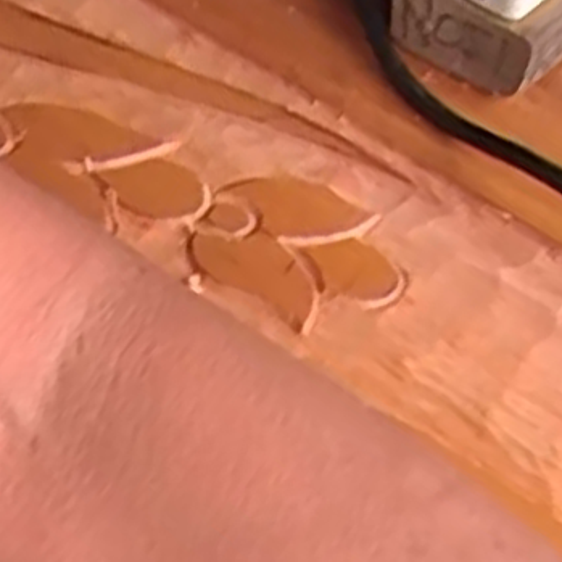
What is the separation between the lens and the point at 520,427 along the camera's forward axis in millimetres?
314

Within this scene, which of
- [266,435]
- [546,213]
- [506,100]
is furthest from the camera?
[506,100]

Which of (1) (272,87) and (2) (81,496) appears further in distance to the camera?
(1) (272,87)

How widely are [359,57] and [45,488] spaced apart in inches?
9.17

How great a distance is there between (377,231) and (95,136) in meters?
0.105

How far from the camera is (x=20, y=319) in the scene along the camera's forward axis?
8.82 inches

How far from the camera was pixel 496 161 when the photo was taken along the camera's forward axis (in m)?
0.367

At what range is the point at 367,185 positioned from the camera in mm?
370

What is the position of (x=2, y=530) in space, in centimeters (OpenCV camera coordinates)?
(-5.8, 5.2, 22.9)

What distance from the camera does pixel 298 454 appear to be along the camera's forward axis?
0.218 m

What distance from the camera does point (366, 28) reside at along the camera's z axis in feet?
1.344

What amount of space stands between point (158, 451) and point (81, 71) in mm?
216

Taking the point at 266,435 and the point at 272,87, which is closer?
the point at 266,435

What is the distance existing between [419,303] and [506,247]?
39mm

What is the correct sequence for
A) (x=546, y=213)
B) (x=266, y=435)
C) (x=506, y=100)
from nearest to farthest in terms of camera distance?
1. (x=266, y=435)
2. (x=546, y=213)
3. (x=506, y=100)

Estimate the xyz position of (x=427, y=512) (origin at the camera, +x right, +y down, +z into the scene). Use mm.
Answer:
(29, 46, 215)

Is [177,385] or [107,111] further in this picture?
[107,111]

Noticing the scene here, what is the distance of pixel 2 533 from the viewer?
22.9 centimetres

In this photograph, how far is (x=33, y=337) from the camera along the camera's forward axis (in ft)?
0.739

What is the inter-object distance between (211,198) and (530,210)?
0.350ft

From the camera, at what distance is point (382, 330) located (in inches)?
13.14

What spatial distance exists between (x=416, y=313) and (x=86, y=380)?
137 millimetres

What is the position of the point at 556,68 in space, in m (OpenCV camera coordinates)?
(0.102, -0.079, 0.401)
